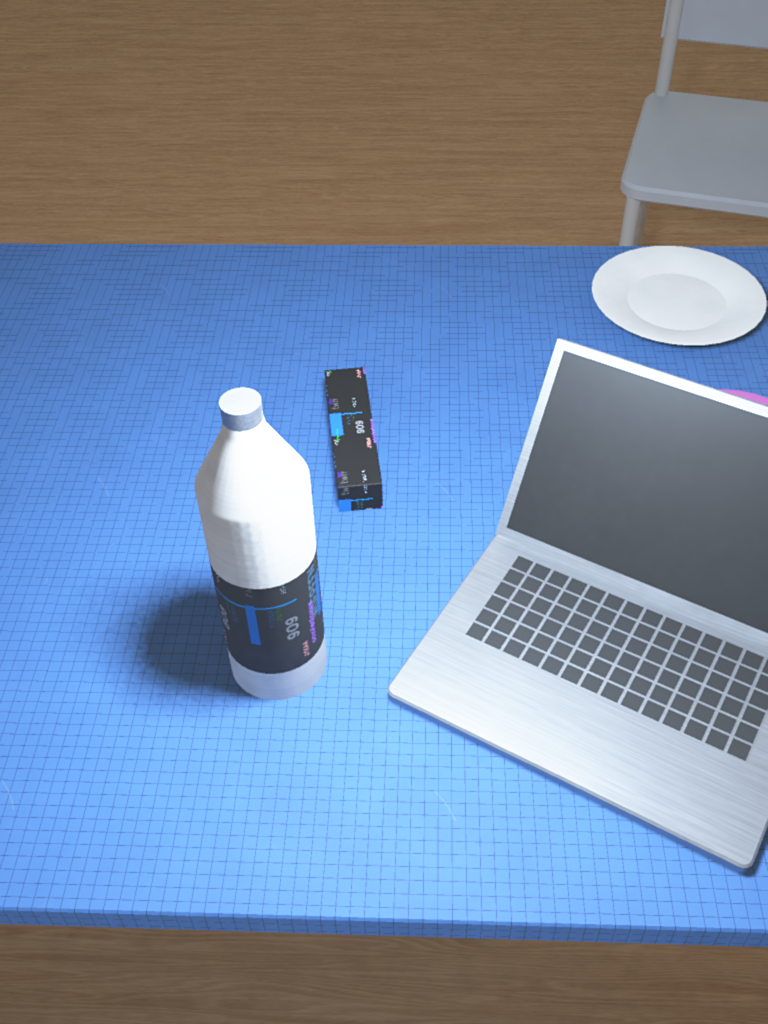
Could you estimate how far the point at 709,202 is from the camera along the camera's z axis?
6.502 feet

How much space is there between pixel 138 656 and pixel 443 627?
0.284 meters

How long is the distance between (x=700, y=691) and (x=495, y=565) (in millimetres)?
225

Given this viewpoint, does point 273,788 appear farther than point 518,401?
No

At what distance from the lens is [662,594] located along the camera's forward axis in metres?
1.014

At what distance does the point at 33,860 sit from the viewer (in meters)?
0.860

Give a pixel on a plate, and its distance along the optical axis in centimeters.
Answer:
(679, 295), 136.8 centimeters

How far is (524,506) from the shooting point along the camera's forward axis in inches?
41.77

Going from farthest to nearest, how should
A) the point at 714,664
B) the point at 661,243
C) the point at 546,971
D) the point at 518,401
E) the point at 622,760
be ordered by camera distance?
1. the point at 661,243
2. the point at 546,971
3. the point at 518,401
4. the point at 714,664
5. the point at 622,760

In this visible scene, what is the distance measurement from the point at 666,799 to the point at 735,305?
2.337 feet

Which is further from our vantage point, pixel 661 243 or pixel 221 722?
pixel 661 243

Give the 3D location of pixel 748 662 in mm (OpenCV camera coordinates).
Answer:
(326, 135, 963)

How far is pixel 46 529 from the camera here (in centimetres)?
111.1

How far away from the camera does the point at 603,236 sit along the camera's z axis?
2.730 metres

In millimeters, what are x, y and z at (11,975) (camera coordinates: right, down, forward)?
(-511, 636, 1477)

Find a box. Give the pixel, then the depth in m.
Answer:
(353, 440), 1.141 m

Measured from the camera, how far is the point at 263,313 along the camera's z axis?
136.5 cm

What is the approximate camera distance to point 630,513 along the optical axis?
3.331 feet

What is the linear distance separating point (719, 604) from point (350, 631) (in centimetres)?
34.2
